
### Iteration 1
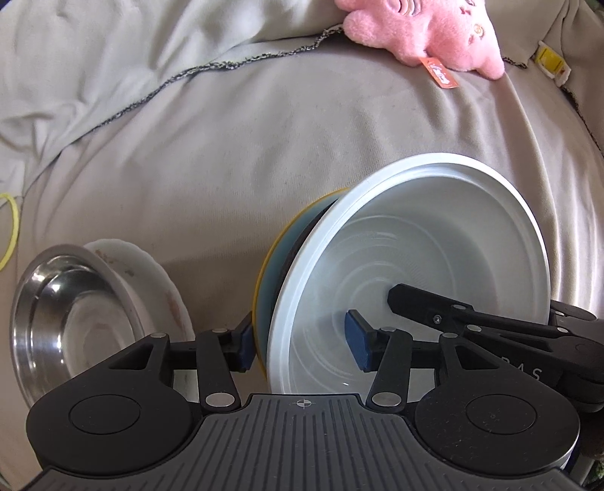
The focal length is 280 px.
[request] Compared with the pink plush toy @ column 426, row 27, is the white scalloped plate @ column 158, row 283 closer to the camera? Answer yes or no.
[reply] yes
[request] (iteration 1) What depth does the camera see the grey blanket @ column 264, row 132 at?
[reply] That's 256 mm.

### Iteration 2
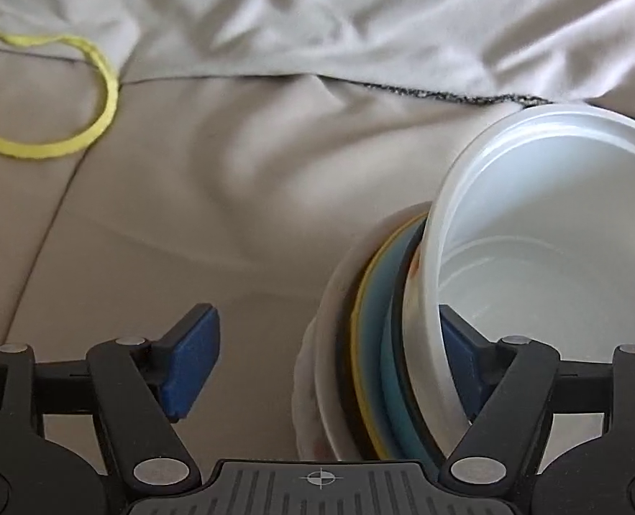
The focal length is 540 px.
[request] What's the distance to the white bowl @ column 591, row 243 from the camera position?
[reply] Roughly 185 mm.
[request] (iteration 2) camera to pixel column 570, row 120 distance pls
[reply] It's about 158 mm away.
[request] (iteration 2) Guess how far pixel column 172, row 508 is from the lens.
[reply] I'd estimate 58 mm.
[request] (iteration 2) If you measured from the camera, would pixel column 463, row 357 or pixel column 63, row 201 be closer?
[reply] Pixel column 463, row 357 is closest.
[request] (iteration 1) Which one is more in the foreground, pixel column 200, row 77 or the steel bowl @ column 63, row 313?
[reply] The steel bowl @ column 63, row 313 is in front.
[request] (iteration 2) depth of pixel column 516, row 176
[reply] Somewhere near 173 mm.
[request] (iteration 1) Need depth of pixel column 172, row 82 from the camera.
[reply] About 282 mm from the camera.
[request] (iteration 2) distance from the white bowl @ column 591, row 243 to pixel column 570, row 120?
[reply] About 53 mm.
